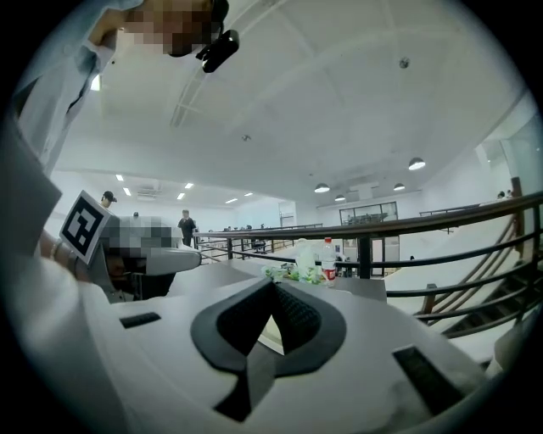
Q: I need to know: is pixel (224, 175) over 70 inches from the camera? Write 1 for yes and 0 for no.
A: 1
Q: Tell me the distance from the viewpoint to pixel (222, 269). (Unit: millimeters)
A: The camera is 923 millimeters from pixel (222, 269).
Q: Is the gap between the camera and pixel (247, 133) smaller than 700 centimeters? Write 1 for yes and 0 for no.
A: 1
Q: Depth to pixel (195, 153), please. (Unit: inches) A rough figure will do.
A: Close to 103 inches.
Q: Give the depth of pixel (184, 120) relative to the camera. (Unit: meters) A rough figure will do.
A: About 2.12 meters from the camera.
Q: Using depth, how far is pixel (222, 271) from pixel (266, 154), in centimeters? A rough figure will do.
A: Best guess: 369 centimeters.
